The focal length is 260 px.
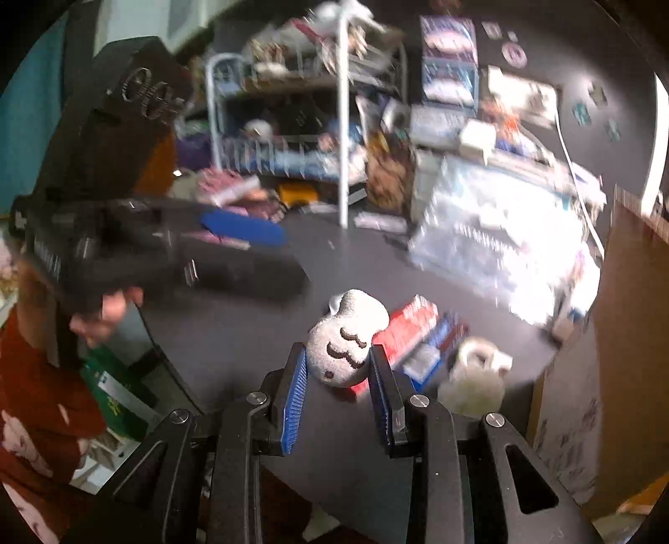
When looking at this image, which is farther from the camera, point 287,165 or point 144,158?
point 287,165

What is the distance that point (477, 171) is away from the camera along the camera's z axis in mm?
295

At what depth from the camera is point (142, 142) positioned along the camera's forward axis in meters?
0.102

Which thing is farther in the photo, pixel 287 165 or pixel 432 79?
pixel 287 165

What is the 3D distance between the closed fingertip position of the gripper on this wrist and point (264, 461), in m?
0.101

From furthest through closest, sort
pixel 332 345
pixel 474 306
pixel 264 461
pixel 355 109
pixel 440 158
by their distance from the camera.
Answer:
pixel 355 109 > pixel 440 158 > pixel 474 306 > pixel 264 461 > pixel 332 345

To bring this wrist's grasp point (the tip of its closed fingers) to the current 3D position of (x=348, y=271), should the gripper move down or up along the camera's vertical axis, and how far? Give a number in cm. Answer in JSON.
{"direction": "up", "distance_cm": 5.4}

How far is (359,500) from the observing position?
0.123 meters

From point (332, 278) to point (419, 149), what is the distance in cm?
26.4

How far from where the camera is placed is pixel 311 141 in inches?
14.91

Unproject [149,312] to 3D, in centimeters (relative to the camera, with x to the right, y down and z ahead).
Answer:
(-23.0, 3.4, 26.0)

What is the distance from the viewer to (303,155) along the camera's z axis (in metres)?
0.399

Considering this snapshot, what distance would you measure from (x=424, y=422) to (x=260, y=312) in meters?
0.222

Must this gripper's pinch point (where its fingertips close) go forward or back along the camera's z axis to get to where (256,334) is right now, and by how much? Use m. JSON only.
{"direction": "forward", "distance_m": 0.111}

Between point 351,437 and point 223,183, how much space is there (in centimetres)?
46.8

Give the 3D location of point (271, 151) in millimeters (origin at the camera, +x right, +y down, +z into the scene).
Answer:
(-119, -254, 431)

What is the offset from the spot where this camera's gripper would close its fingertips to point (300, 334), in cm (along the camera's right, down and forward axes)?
(-3.3, 0.9, 11.2)

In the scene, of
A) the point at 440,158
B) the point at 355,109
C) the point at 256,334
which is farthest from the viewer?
the point at 355,109

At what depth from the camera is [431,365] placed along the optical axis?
18.9cm

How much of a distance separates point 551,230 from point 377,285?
0.836ft

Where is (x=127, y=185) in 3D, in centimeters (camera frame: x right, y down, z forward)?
(-12.6, -6.1, 11.0)

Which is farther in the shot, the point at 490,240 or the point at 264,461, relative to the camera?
the point at 490,240

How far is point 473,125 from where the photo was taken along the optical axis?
0.277 m

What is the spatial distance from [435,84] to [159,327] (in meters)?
0.510

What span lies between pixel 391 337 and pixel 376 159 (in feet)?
1.094

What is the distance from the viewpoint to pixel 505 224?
277 mm

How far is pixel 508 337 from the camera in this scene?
0.223m
